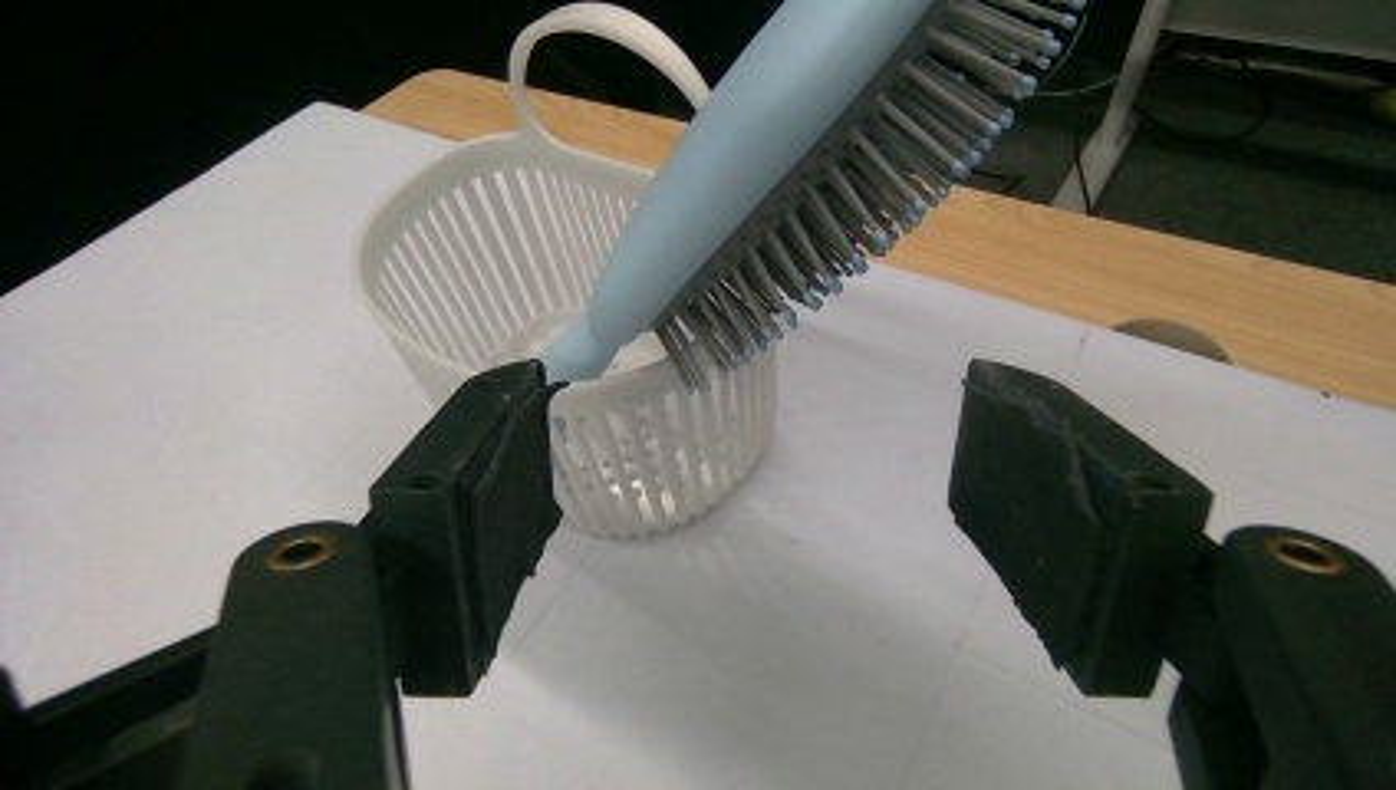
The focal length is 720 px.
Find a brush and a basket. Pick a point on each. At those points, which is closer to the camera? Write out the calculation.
Brush: at (854, 113), depth ≈ 11.0 cm
Basket: at (485, 241), depth ≈ 27.6 cm
Compare the depths: 11.0 < 27.6
Answer: brush
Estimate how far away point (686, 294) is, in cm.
14.6
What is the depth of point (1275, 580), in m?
0.06
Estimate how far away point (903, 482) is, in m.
0.25
